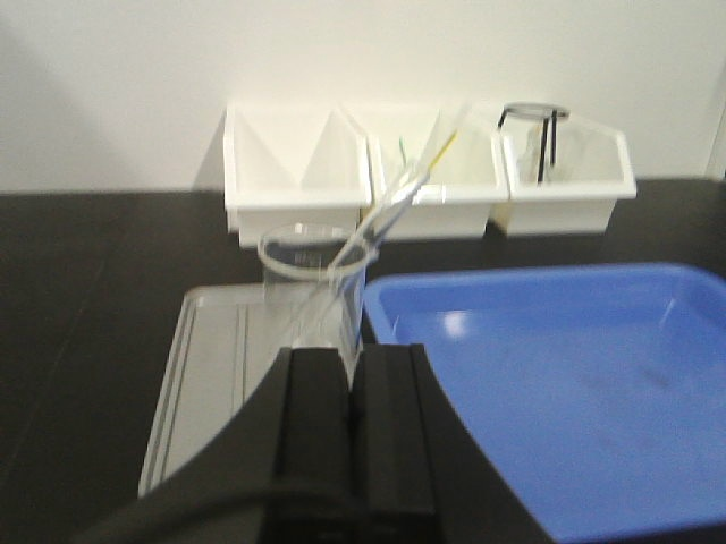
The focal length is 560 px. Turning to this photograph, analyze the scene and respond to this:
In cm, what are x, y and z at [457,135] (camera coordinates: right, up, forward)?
(14.5, 15.2, 74.4)

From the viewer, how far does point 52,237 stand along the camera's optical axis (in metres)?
0.635

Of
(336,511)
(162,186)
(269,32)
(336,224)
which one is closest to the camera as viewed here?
(336,511)

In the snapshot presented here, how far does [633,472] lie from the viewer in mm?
339

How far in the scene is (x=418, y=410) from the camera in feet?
0.299

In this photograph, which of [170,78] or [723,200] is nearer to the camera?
[170,78]

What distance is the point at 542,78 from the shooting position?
83.8 cm

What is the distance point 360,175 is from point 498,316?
0.220 metres

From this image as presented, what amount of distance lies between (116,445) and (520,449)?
250 mm

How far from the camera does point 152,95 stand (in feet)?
2.448

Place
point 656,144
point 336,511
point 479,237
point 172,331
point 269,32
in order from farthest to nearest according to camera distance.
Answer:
point 656,144
point 269,32
point 479,237
point 172,331
point 336,511

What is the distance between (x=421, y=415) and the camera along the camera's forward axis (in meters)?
0.090

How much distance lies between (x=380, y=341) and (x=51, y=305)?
11.82 inches

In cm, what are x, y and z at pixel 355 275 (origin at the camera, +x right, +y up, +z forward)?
(0.5, -1.7, 36.4)

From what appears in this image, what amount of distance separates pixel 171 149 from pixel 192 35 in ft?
0.501

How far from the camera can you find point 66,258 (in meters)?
0.586

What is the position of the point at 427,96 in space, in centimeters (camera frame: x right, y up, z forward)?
(11.5, 22.3, 81.8)

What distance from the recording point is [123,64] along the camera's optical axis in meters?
0.725

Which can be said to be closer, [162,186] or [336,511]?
[336,511]

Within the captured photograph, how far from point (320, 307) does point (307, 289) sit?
0.058 feet

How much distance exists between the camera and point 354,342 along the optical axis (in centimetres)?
39.5

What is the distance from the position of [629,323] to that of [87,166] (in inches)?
26.93

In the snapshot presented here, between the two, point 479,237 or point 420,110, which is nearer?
point 479,237
